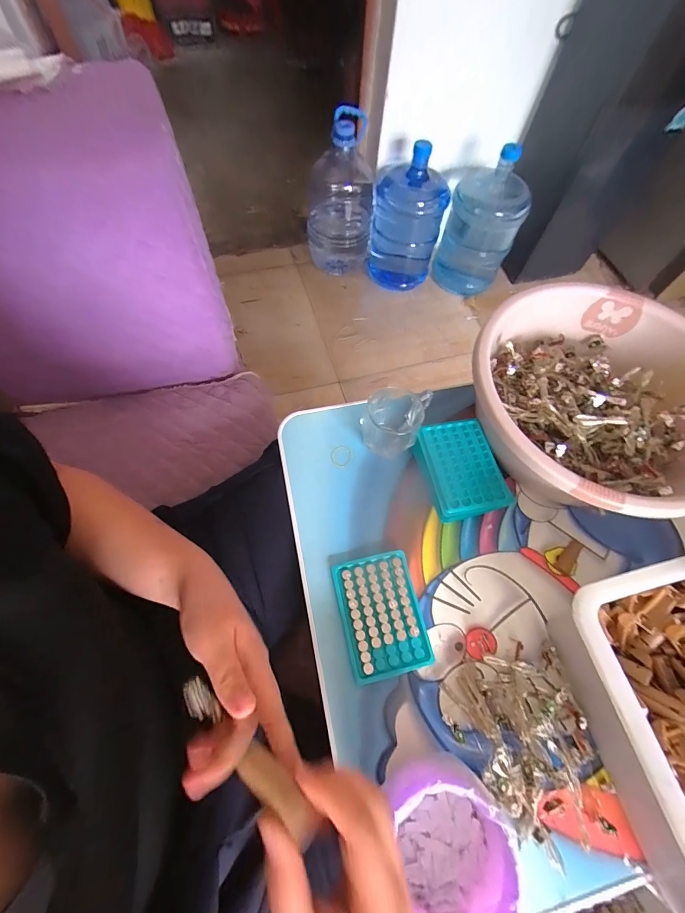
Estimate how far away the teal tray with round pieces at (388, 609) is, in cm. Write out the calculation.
Opposite edges: (365, 556), (396, 676)
True size ≈ 14.9 cm
Apparent size = √((396 - 365)² + (676 - 556)²) = 124 px
Focal length ≈ 360 px
Depth = focal length × true size / apparent size = 360 × 14.9 / 124 = 43.3 cm
